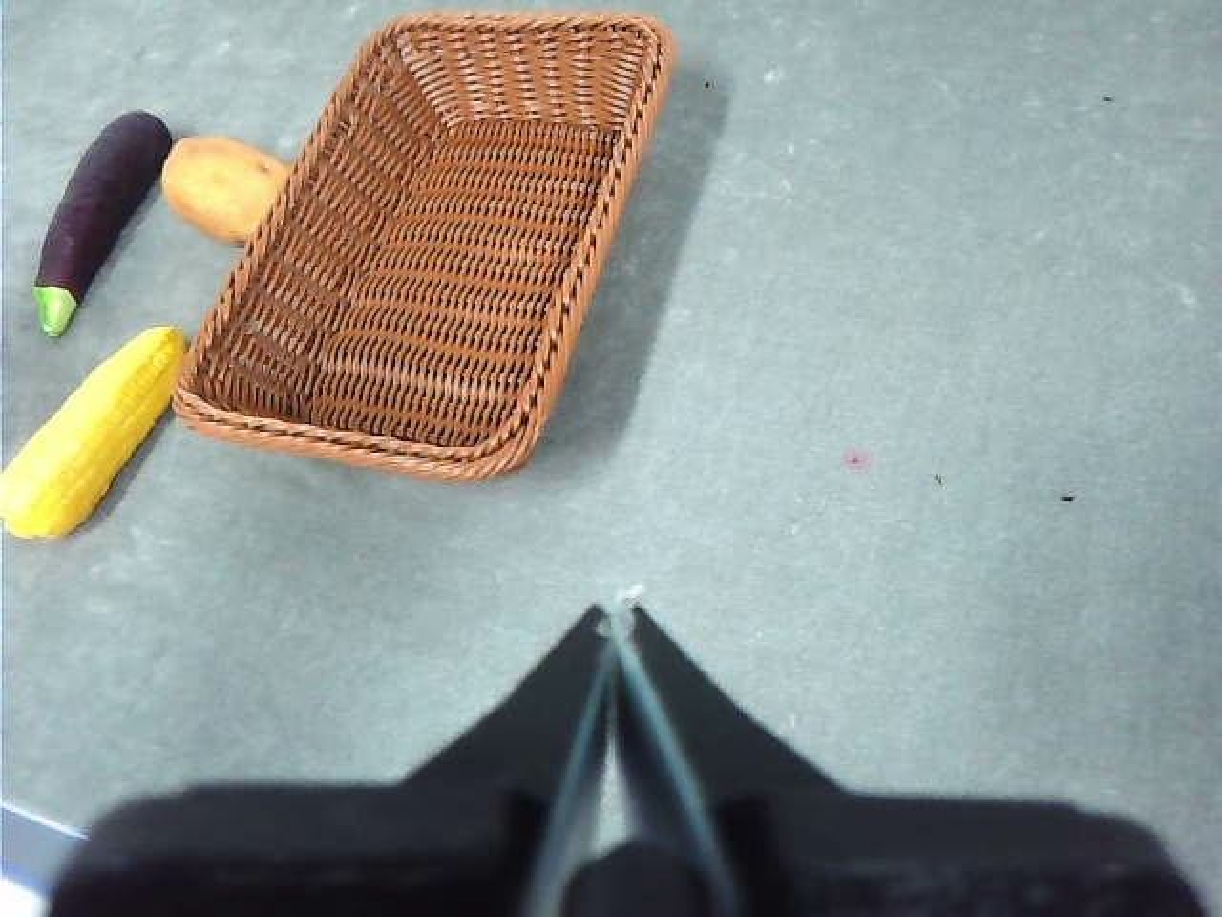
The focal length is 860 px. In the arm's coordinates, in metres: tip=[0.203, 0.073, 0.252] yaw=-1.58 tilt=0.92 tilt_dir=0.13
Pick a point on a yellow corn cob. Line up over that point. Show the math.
Yellow corn cob: pixel (62, 472)
Going straight down, the gripper lands at: (730, 835)
Offset right in the picture ≈ -0.322 m
Offset up in the picture ≈ 0.168 m
Picture right, in the arm's axes = (cos(yaw), sin(yaw)) = (cos(-1.58), sin(-1.58)) = (-0.009, -1.000)
Picture up, in the arm's axes = (-sin(yaw), cos(yaw)) = (1.000, -0.009)
Move = offset right · picture right + offset up · picture up = -0.322 · (-0.009, -1.000) + 0.168 · (1.000, -0.009) = (0.171, 0.320) m
New position = tip + move = (0.203, 0.073) + (0.171, 0.320) = (0.374, 0.393) m
Length of the move = √(0.171² + 0.320²) = 0.363 m
Lined up before the move (within 0.02 m)? 0.363 ≥ 0.02, so no
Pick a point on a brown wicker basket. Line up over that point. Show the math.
Brown wicker basket: pixel (392, 325)
Going straight down, the gripper lands at: (730, 835)
Offset right in the picture ≈ -0.167 m
Offset up in the picture ≈ 0.256 m
Picture right, in the arm's axes = (cos(yaw), sin(yaw)) = (cos(-1.58), sin(-1.58)) = (-0.009, -1.000)
Picture up, in the arm's axes = (-sin(yaw), cos(yaw)) = (1.000, -0.009)
Move = offset right · picture right + offset up · picture up = -0.167 · (-0.009, -1.000) + 0.256 · (1.000, -0.009) = (0.258, 0.165) m
New position = tip + move = (0.203, 0.073) + (0.258, 0.165) = (0.461, 0.238) m
Length of the move = √(0.258² + 0.165²) = 0.306 m
Lined up before the move (within 0.02 m)? 0.306 ≥ 0.02, so no
